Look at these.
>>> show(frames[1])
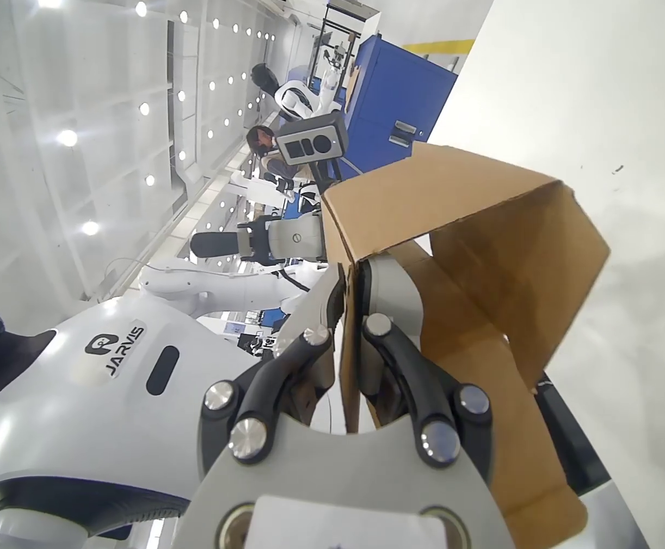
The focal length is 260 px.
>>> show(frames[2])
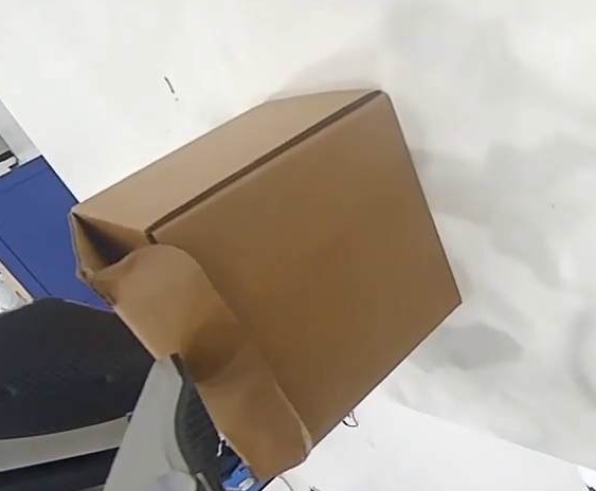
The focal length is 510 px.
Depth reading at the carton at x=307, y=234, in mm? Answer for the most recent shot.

143

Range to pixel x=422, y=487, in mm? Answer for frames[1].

52

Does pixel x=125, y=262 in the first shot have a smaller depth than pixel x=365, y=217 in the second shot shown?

no

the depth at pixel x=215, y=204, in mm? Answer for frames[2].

132

